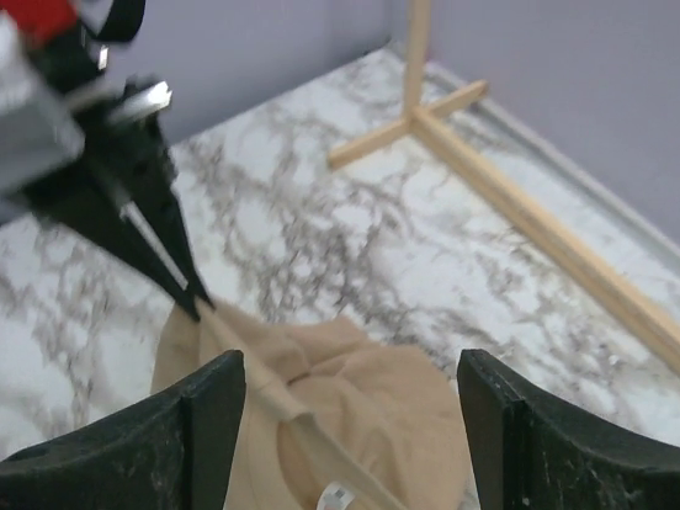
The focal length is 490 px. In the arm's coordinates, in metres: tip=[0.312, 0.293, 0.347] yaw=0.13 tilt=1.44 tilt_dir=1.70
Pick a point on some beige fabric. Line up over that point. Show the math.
Beige fabric: at (365, 418)
Where the gripper would land: (365, 494)
Gap right in the image ~ -0.001 m
Gap up in the image ~ 0.071 m
Image right, in the arm's axes = (cos(yaw), sin(yaw)) = (cos(0.13), sin(0.13)) = (0.992, 0.130)
Image up, in the arm's axes = (-sin(yaw), cos(yaw)) = (-0.130, 0.992)
Move = gap right * image right + gap up * image up = -0.001 * (0.992, 0.130) + 0.071 * (-0.130, 0.992) = (-0.010, 0.070) m
Target = tip + move = (0.312, 0.293) + (-0.010, 0.070) = (0.302, 0.363) m
Length of the move = sqrt((-0.010)**2 + 0.070**2) = 0.071 m
Lined up before the move (within 0.02 m)? 0.071 >= 0.02, so no
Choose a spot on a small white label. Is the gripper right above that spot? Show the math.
Small white label: at (335, 499)
Where the gripper would land: (365, 494)
Gap right in the image ~ -0.021 m
Gap up in the image ~ -0.002 m
Image right, in the arm's axes = (cos(yaw), sin(yaw)) = (cos(0.13), sin(0.13)) = (0.992, 0.130)
Image up, in the arm's axes = (-sin(yaw), cos(yaw)) = (-0.130, 0.992)
Move = gap right * image right + gap up * image up = -0.021 * (0.992, 0.130) + (-0.002) * (-0.130, 0.992) = (-0.021, -0.005) m
Target = tip + move = (0.312, 0.293) + (-0.021, -0.005) = (0.291, 0.288) m
Length of the move = sqrt((-0.021)**2 + (-0.005)**2) = 0.022 m
Lined up (within 0.02 m)? 0.022 >= 0.02, so no
